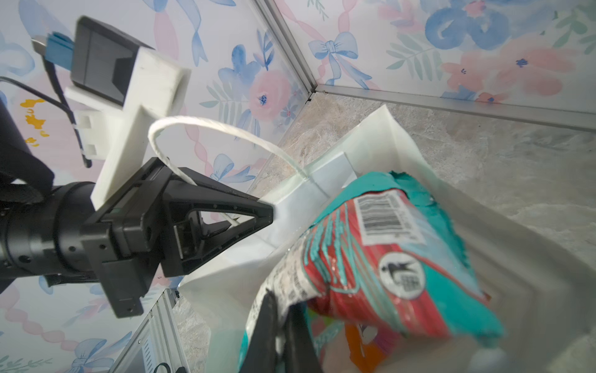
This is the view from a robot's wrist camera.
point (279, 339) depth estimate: 6.6 cm
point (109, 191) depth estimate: 12.4 cm
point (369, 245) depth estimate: 6.5 cm
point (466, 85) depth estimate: 36.2 cm
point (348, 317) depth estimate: 6.7 cm
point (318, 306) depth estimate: 7.4 cm
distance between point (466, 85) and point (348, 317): 46.8 cm
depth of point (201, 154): 53.8 cm
